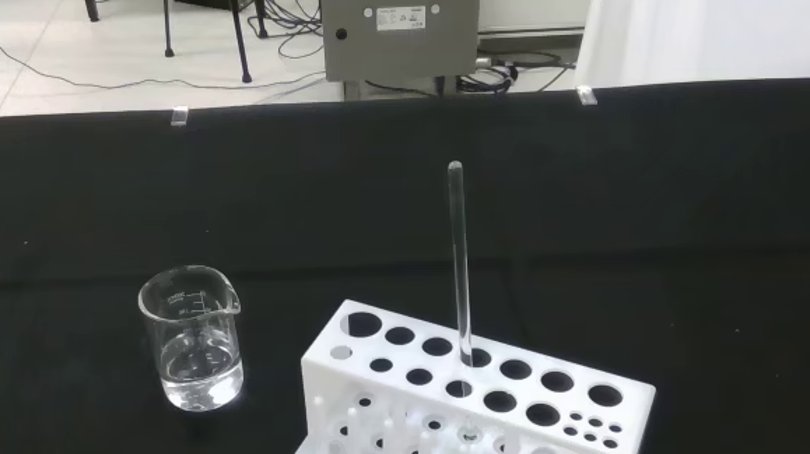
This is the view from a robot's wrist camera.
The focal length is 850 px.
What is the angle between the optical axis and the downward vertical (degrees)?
55
